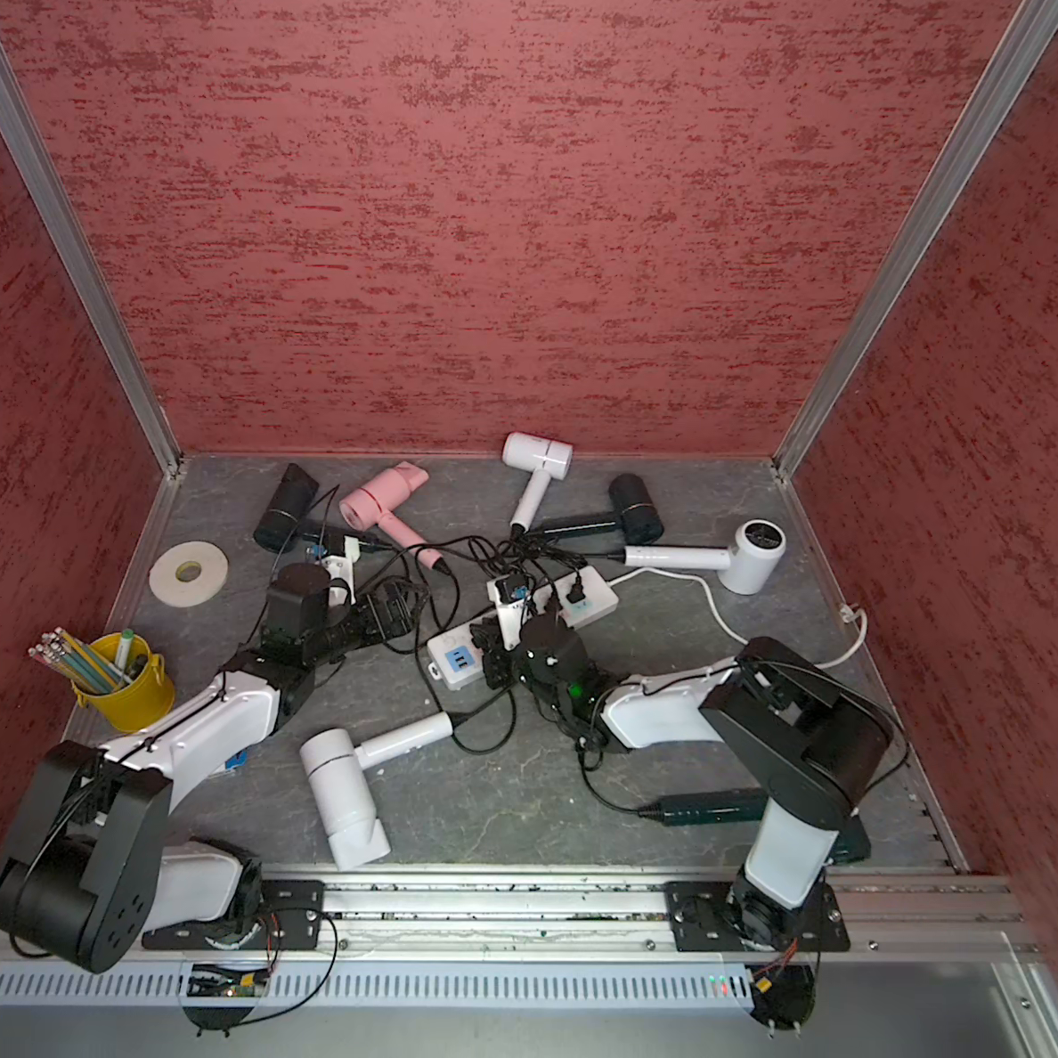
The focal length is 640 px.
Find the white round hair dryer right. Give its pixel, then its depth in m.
(751, 557), 0.982 m
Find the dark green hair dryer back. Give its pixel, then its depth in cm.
(634, 515), 108.5 cm
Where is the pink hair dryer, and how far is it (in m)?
(374, 502), 1.087 m
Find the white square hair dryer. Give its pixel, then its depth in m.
(546, 459), 1.155 m
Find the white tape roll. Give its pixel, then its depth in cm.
(215, 568), 106.4 cm
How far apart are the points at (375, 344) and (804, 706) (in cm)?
80.5
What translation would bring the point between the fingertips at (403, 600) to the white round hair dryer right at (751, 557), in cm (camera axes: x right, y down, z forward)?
52.1, -5.1, 10.8
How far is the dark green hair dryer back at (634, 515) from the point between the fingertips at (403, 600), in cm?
44.4
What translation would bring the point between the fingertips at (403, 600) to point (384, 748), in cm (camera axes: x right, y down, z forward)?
-2.3, 18.9, -3.2
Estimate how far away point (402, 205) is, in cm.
88.3
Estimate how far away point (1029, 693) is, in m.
0.750
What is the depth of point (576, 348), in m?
1.067
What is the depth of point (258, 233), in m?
0.921
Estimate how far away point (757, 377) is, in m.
1.119
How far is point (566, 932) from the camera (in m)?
0.748
